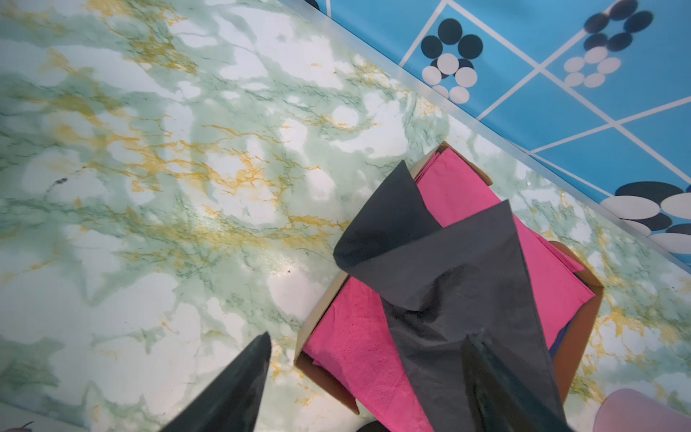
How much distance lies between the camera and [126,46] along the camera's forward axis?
22.8 centimetres

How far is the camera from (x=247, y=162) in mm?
237

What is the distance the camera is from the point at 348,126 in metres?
0.265

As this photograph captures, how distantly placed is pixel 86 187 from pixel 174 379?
0.169 m

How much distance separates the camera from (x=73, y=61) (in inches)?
8.55

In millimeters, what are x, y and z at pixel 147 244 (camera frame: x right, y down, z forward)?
(-184, 27, 209)

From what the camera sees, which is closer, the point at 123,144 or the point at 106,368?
the point at 106,368

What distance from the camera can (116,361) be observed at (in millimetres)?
193

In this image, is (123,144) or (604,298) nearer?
(123,144)

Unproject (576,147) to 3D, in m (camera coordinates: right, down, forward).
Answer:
(0.263, -0.073, 0.293)

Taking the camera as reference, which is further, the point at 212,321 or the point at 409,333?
the point at 212,321

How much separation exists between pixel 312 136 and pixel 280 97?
5.1cm

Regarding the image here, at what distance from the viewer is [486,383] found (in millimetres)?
74

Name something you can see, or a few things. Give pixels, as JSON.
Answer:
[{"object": "black napkin", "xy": [448, 279]}]

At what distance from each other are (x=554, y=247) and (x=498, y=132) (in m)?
0.159

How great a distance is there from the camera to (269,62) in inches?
10.08

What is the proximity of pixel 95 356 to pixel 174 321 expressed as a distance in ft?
0.187

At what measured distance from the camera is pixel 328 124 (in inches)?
10.24
